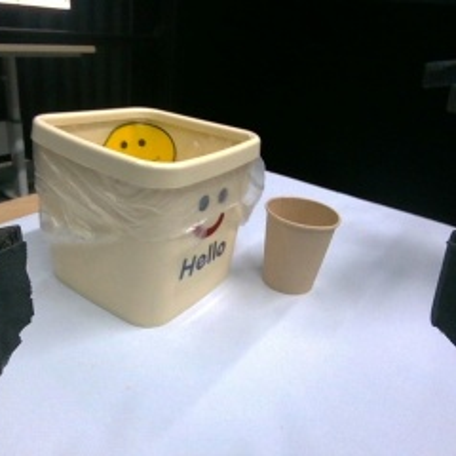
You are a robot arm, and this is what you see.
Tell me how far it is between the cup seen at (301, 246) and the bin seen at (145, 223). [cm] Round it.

around 16 cm

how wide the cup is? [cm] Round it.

around 6 cm

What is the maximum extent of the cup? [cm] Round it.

around 10 cm

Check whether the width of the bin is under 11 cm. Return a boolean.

false

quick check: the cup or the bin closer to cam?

the bin

